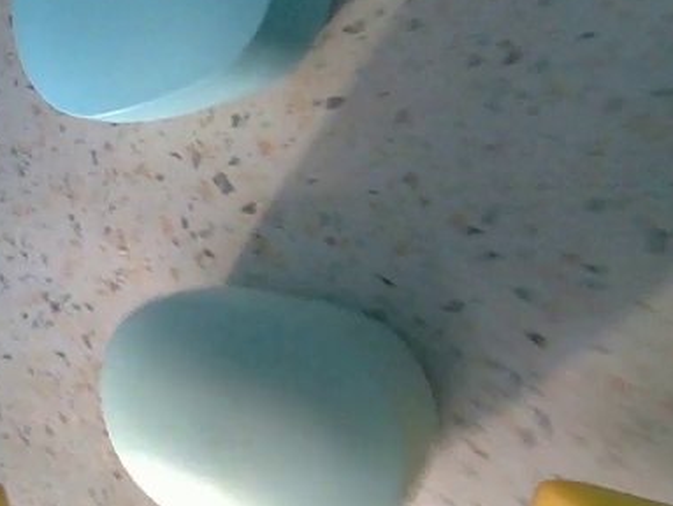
Determine whether the pale green charging case at 271,415 is positioned farther from the camera than the spot at pixel 27,503. Return a boolean. -> false
Determine whether the spot at pixel 28,452 is positioned farther from the camera than the spot at pixel 79,14. Return a boolean. -> true
Determine whether the spot at pixel 285,264 is positioned farther from the camera than the spot at pixel 547,127. Return a boolean. -> true
In this image, is the spot at pixel 143,317 over 92 mm away from the camera? Return a boolean. -> true
Depth of the spot at pixel 204,139 from the viewer? -> around 137 mm
What's the as-the-crow-flies distance from the spot at pixel 204,139 to the pale green charging case at 271,415? -> around 60 mm
